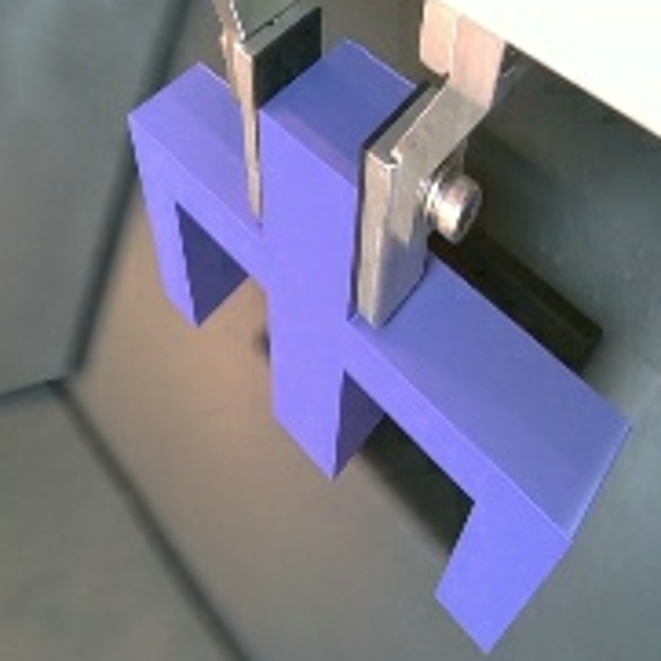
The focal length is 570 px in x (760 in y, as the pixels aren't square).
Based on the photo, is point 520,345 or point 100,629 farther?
point 100,629

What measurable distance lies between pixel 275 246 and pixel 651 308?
15.7 centimetres

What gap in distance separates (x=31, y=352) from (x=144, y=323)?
92mm

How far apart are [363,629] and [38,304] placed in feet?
0.867

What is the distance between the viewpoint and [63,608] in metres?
0.341

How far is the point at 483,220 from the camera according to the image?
255 millimetres

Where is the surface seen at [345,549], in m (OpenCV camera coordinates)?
(0.008, 0.086, 0.297)

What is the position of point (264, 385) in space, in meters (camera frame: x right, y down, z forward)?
(-0.037, 0.023, 0.318)

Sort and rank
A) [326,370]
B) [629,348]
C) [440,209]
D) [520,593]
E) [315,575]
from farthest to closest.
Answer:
[315,575], [629,348], [326,370], [520,593], [440,209]

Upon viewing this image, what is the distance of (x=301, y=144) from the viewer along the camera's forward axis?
12.7 cm

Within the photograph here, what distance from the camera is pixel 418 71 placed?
26.7cm

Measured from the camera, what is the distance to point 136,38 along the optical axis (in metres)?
0.329

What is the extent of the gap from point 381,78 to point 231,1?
0.039 m

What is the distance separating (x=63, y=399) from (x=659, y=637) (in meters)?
0.377

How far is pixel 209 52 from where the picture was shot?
32.6 centimetres

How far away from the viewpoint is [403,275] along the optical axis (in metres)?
0.137

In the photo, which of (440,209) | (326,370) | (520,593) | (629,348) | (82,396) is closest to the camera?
(440,209)

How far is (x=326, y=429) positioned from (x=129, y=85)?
239 mm

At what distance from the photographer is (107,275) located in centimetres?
38.0

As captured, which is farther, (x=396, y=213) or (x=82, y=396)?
(x=82, y=396)

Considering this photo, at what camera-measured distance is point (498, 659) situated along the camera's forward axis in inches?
10.21

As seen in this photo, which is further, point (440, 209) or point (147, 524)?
point (147, 524)

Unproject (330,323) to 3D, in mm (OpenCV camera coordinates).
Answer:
(0, -1, 149)
